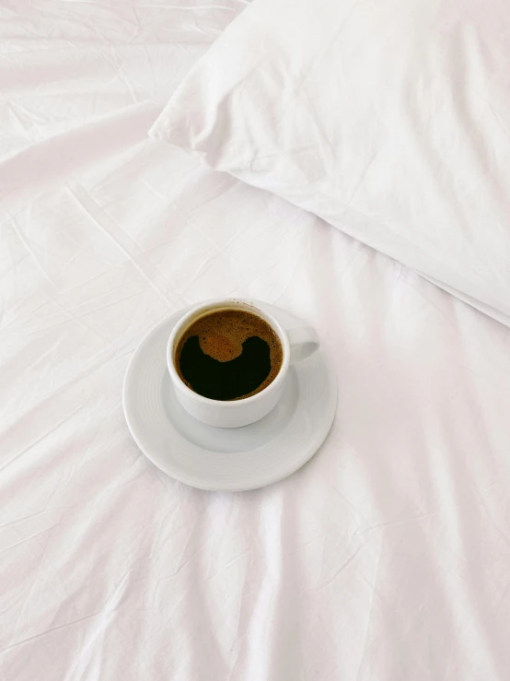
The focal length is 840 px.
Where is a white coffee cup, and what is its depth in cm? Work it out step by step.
Pixel: (242, 405)
Endpoints: (178, 398), (312, 330)
Span in pixels = √((312 - 178)² + (398 - 330)²) = 150 px
Physical span ≈ 10.0 cm
Distance from the camera = focal length · physical span / span in pixels = 840 · 10.0 / 150 = 56.0 cm
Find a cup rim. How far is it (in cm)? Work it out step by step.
Pixel: (226, 306)
Endpoints: (167, 355), (289, 348)
Span in pixels = √((289 - 167)² + (355 - 348)²) = 122 px
Physical span ≈ 8.3 cm
Distance from the camera = focal length · physical span / span in pixels = 840 · 8.3 / 122 = 57.1 cm
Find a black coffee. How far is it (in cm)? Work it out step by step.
Pixel: (228, 355)
Endpoints: (175, 360), (282, 349)
Span in pixels = √((282 - 175)² + (360 - 349)²) = 108 px
Physical span ≈ 7.4 cm
Distance from the camera = focal length · physical span / span in pixels = 840 · 7.4 / 108 = 57.6 cm
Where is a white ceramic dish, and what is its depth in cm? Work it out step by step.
Pixel: (219, 444)
Endpoints: (125, 415), (330, 426)
Span in pixels = √((330 - 125)² + (426 - 415)²) = 205 px
Physical span ≈ 14.1 cm
Distance from the camera = focal length · physical span / span in pixels = 840 · 14.1 / 205 = 57.8 cm
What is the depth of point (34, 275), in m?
0.660
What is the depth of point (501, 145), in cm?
58.2
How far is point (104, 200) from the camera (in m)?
0.715
